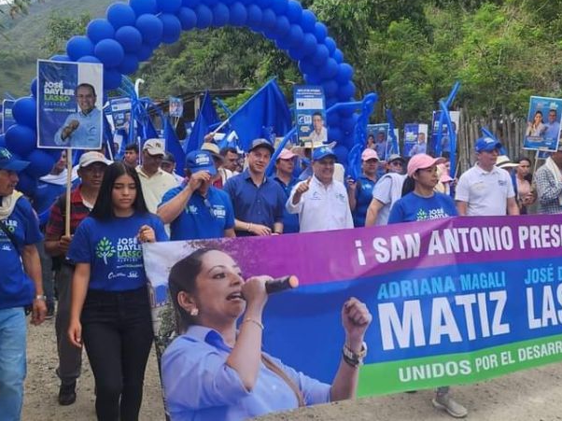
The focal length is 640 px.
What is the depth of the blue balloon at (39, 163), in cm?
613.3
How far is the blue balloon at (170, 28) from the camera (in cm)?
760.5
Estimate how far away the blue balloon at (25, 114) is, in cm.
617.6
